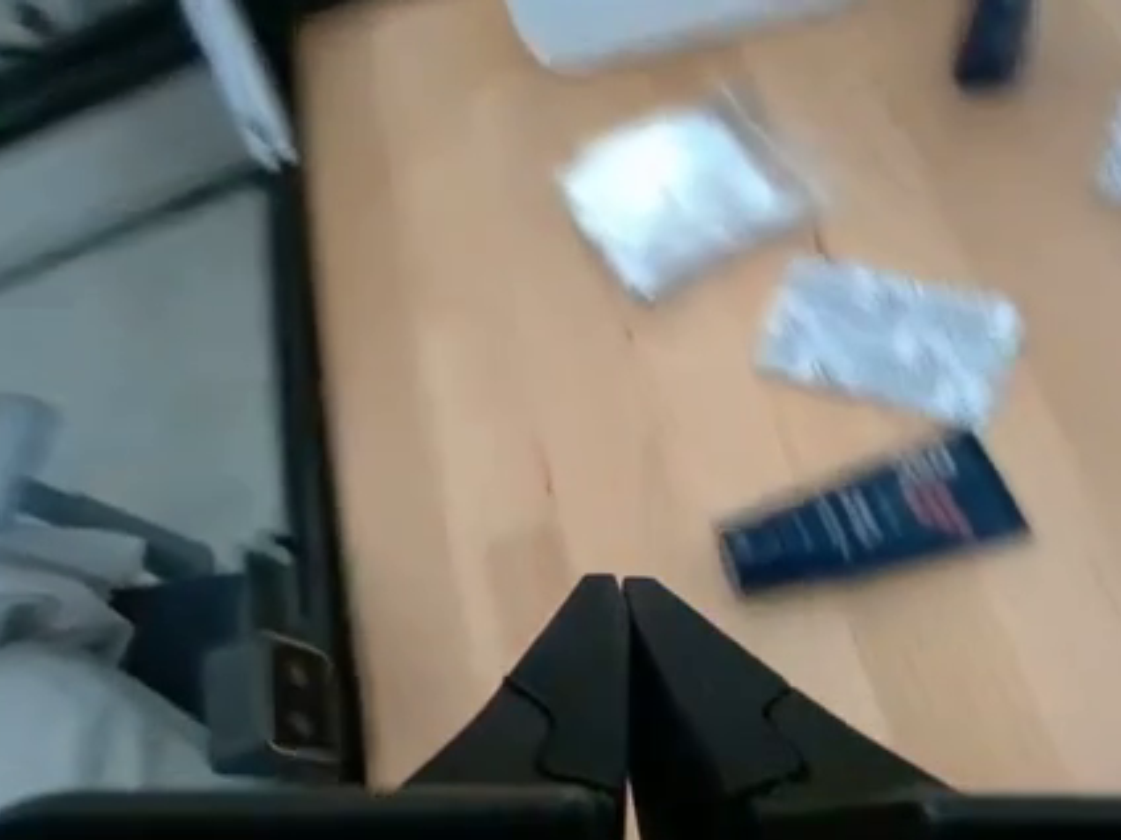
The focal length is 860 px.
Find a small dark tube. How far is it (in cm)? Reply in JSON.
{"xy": [924, 505], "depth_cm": 29.9}
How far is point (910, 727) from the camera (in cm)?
28.5
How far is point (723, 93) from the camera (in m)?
0.415
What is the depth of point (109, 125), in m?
0.564
